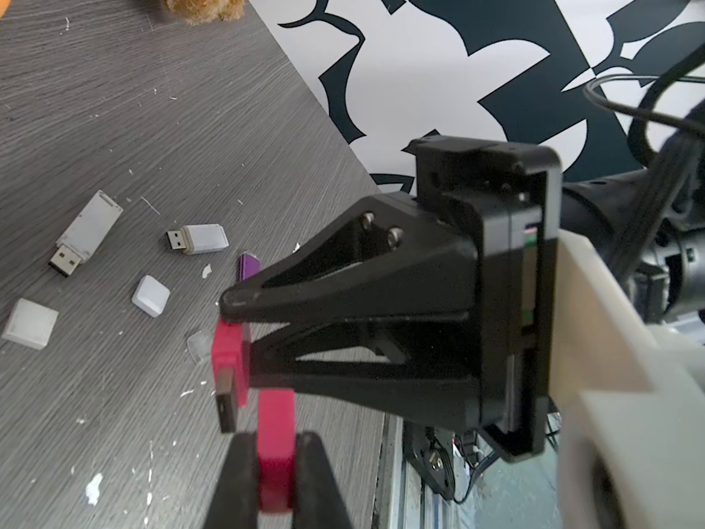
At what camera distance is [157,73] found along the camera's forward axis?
0.312m

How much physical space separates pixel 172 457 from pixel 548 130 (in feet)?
2.031

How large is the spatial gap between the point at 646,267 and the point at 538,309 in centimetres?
5.5

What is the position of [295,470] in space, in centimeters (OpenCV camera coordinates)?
(-1.2, 3.8, 8.6)

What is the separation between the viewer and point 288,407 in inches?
3.74

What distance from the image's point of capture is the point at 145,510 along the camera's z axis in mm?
192

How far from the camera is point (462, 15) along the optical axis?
567mm

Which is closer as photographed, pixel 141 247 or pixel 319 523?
pixel 319 523

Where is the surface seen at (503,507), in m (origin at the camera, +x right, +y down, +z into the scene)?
(0.157, 0.247, 0.530)

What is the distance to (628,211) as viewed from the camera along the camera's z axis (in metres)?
0.165

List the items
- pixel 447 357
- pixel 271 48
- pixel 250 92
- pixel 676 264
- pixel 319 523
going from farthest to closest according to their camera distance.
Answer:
pixel 271 48 > pixel 250 92 > pixel 676 264 > pixel 447 357 > pixel 319 523

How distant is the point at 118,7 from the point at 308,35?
1.136ft

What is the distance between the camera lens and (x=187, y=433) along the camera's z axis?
225 mm

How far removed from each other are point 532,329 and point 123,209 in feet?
0.729

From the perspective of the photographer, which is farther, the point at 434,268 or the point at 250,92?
the point at 250,92

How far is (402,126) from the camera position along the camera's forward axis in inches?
25.81

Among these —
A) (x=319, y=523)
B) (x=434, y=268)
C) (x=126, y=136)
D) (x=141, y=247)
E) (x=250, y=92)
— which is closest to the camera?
(x=319, y=523)

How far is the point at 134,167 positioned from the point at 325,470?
0.243 m

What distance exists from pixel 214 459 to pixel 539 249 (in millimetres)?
195

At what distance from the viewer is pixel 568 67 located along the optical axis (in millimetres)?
591

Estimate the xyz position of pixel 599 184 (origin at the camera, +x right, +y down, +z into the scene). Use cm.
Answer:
(9.1, -3.0, 17.9)

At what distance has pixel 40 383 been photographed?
16.8cm

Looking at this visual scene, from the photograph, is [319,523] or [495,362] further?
[495,362]
